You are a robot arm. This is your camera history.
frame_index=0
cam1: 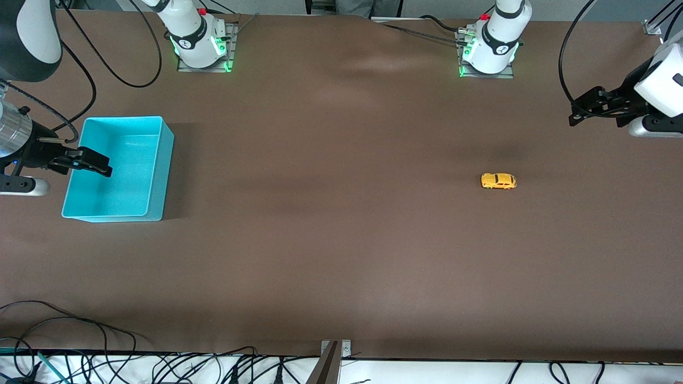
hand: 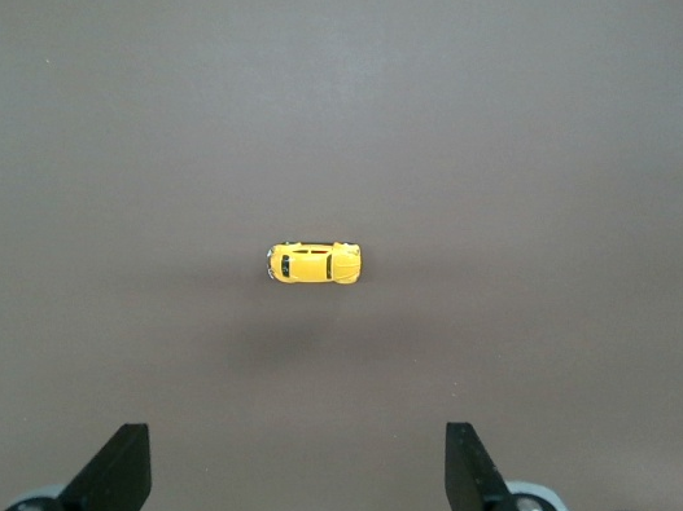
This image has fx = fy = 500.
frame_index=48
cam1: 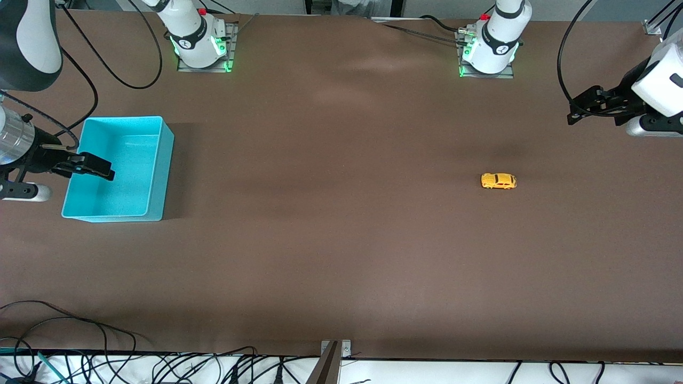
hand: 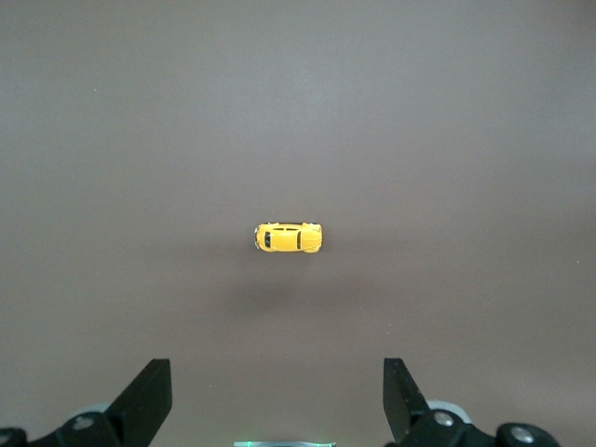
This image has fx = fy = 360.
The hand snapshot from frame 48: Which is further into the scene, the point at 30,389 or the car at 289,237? The farther one is the point at 30,389.
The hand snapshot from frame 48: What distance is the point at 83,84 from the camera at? Depth: 55.2 centimeters.
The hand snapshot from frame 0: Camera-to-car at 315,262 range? Depth: 57.2 centimeters.
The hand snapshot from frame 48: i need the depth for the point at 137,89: 55.4 centimeters.
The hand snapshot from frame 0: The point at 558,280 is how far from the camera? I'd say 61.8 centimeters.
